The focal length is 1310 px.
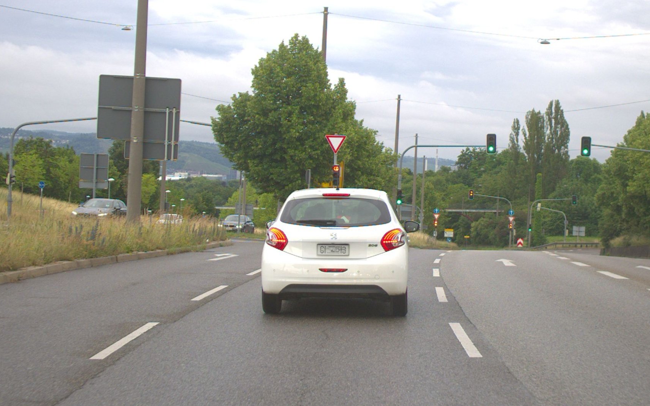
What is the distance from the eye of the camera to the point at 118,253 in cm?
2630

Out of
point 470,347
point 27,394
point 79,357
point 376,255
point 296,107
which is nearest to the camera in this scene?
point 27,394

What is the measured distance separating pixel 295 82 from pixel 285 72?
802mm

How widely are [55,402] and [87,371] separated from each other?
1.44 m

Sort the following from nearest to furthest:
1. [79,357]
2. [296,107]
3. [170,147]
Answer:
[79,357] → [170,147] → [296,107]

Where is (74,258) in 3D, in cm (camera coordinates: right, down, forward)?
(-455, 99, 2375)

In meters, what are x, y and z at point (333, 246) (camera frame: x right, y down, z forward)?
(0.08, 0.46, 13.90)

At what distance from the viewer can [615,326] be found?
1398cm

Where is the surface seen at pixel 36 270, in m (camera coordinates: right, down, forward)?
(-4.52, 1.05, 20.55)

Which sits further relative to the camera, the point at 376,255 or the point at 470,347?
the point at 376,255

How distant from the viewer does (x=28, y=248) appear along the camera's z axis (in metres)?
21.0

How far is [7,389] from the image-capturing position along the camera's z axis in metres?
9.14

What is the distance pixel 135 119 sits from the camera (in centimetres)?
3694

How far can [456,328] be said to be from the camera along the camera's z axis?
13659 mm

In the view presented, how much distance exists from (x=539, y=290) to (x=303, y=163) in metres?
42.6

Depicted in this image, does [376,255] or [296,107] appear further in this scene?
[296,107]

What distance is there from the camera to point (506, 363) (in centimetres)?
1084

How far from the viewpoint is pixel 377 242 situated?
14.0 meters

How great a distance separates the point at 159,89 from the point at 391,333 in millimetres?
24972

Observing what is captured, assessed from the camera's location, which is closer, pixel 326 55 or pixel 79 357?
pixel 79 357

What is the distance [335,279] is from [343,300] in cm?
76

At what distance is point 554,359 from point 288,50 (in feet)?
177

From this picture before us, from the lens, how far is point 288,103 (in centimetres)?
6205
